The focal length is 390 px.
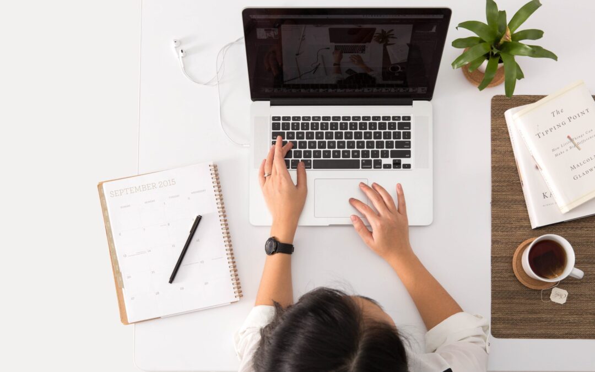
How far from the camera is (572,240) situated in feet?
2.52

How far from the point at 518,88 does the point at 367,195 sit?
391 millimetres

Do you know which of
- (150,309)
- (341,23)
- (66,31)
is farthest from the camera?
(66,31)

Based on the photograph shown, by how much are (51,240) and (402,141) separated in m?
0.92

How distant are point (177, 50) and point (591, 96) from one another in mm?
865

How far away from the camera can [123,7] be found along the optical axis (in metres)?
0.97

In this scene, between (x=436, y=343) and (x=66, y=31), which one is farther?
(x=66, y=31)

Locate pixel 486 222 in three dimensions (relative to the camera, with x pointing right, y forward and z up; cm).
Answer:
(38, 79, -7)

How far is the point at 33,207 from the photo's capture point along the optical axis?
1049mm

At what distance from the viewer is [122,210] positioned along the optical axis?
802 mm

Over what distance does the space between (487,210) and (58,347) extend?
1150 mm

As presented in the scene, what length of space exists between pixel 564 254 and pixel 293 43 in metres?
0.62

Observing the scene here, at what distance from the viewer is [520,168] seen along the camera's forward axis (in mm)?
779

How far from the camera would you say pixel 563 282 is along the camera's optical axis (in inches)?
29.8

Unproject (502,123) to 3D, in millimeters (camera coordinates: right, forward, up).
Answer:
(420, 811, 129)

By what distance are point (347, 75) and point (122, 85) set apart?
0.53 meters

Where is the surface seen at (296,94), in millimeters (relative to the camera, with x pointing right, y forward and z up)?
(-2, 796, 184)

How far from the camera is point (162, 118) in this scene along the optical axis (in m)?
0.84

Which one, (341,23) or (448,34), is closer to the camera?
(341,23)

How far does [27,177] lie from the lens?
41.2 inches

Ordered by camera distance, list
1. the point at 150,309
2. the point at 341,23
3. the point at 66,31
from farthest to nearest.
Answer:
the point at 66,31
the point at 150,309
the point at 341,23

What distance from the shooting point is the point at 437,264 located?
0.79 m
